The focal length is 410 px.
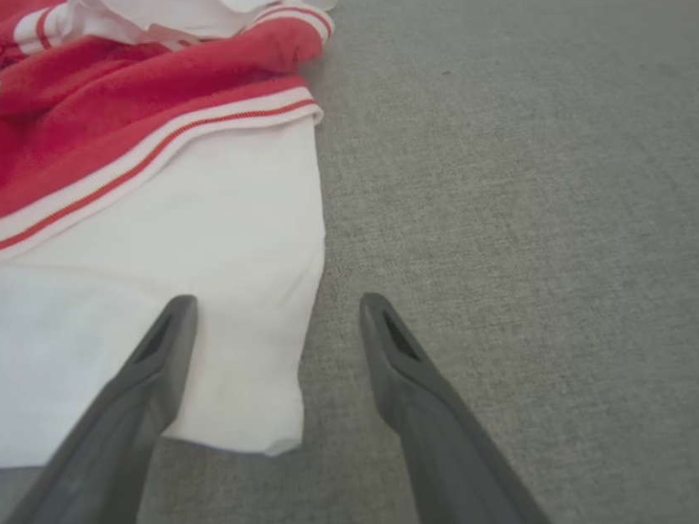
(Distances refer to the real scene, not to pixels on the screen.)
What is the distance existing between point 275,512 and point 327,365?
37 millimetres

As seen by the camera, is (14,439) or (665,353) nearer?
(14,439)

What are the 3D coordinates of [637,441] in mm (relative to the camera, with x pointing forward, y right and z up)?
(109, 70, -44)

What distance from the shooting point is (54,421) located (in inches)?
3.59

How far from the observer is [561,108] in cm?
16.7

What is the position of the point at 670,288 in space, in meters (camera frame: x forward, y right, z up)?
(0.129, 0.091, -0.008)

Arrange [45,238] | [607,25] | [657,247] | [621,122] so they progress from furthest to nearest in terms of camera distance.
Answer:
1. [607,25]
2. [621,122]
3. [657,247]
4. [45,238]

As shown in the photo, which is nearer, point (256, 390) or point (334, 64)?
point (256, 390)

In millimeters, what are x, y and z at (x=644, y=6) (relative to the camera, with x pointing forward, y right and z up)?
(219, 146, 127)

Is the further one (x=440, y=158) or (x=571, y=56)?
(x=571, y=56)

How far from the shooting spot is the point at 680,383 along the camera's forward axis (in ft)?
0.380

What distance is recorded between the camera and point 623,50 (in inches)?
7.58

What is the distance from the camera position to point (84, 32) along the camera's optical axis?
15.0 cm

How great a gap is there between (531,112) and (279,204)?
104 mm

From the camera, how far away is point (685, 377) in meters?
0.117

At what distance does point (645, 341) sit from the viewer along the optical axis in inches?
4.75

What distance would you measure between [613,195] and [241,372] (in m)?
0.130

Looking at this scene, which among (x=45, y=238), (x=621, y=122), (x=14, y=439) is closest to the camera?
(x=14, y=439)

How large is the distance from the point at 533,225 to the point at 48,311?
0.145 meters

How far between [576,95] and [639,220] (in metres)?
0.061

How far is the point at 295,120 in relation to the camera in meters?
0.146

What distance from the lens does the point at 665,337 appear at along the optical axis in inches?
4.79

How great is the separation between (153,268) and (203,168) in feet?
0.129
